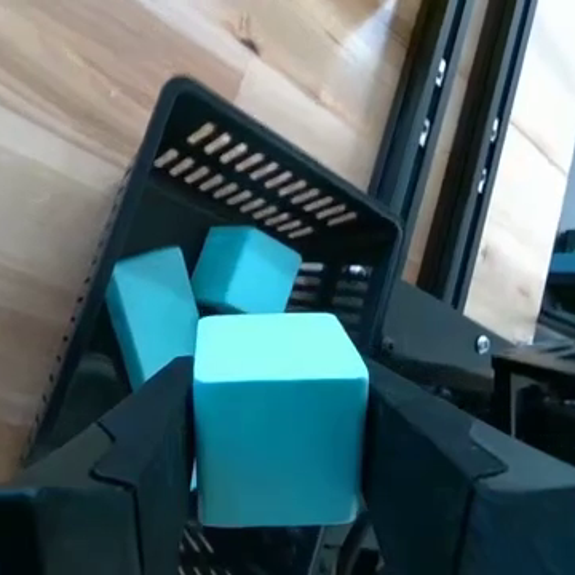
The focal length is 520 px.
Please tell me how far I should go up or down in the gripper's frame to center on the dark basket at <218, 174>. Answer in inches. up: 1.1 inches
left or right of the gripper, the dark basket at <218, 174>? left
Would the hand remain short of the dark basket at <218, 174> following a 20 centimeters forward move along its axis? no
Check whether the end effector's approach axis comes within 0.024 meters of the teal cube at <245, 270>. yes
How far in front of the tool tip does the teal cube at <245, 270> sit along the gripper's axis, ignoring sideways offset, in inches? about 3.9 inches
